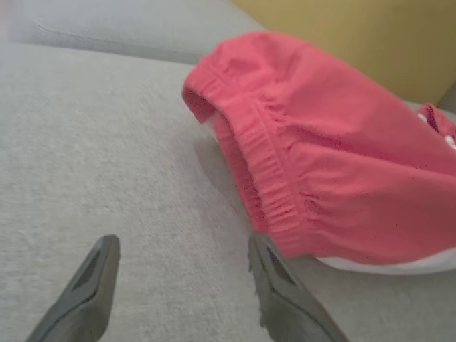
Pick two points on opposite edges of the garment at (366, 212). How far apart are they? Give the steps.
Actual size ≈ 8.4 cm
Edges: (343, 269), (410, 107)
Apparent size = √((410 - 343)² + (269 - 107)²) = 175 px
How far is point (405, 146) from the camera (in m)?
0.149
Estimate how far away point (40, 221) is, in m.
0.158
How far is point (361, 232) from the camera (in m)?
0.154
